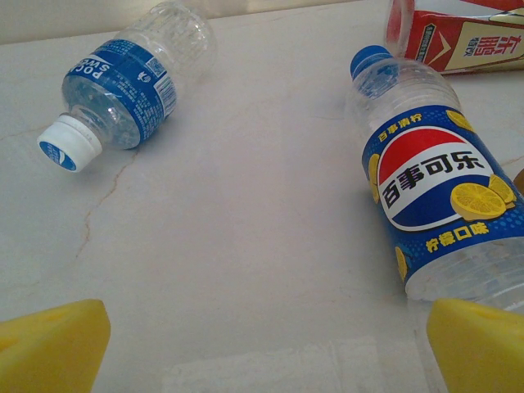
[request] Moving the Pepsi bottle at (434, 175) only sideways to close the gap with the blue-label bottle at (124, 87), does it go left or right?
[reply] Left.
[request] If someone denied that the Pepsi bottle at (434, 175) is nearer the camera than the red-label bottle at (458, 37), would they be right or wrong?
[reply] Wrong.
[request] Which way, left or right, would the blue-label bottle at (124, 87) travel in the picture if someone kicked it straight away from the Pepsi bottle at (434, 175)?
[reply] Left.
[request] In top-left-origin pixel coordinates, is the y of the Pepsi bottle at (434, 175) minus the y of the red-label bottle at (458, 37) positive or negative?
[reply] Positive.
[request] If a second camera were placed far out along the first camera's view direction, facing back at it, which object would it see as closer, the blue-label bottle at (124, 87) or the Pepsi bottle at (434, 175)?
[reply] The blue-label bottle.
